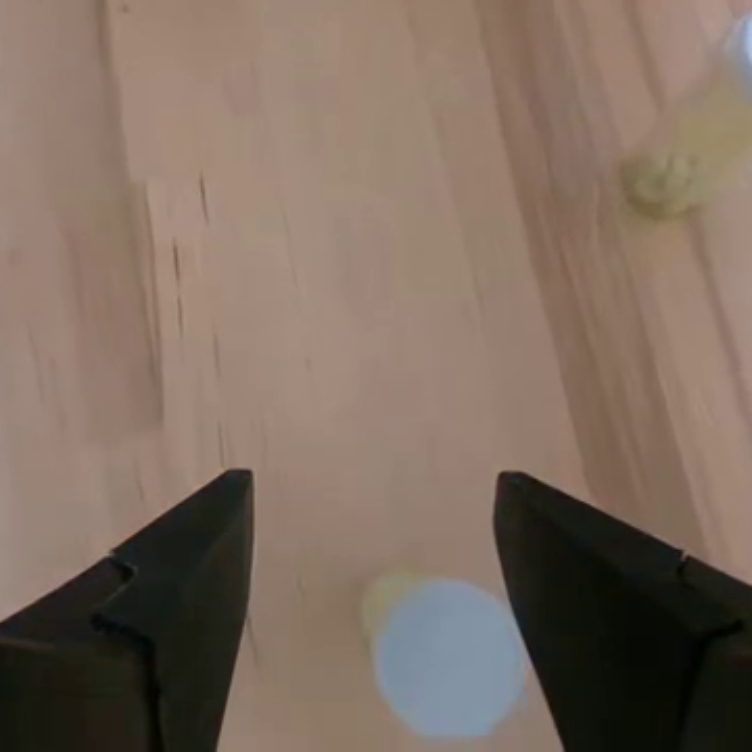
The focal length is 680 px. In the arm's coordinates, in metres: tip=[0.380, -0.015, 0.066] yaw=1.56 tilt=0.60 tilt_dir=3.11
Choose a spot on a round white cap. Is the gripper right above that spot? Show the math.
Round white cap: pixel (445, 648)
Going straight down, the gripper lands at: (354, 513)
Offset right in the image: about 0.012 m
Offset up in the image: about -0.026 m
Image right, in the arm's axes = (cos(yaw), sin(yaw)) = (cos(1.56), sin(1.56)) = (0.011, 1.000)
Image up, in the arm's axes = (-sin(yaw), cos(yaw)) = (-1.000, 0.011)
Move = offset right * image right + offset up * image up = 0.012 * (0.011, 1.000) + (-0.026) * (-1.000, 0.011) = (0.026, 0.012) m
Goal = tip + move = (0.380, -0.015) + (0.026, 0.012) = (0.406, -0.003) m
Length of the move = sqrt(0.026^2 + 0.012^2) = 0.029 m
Lined up (within 0.02 m)? 0.029 >= 0.02, so no
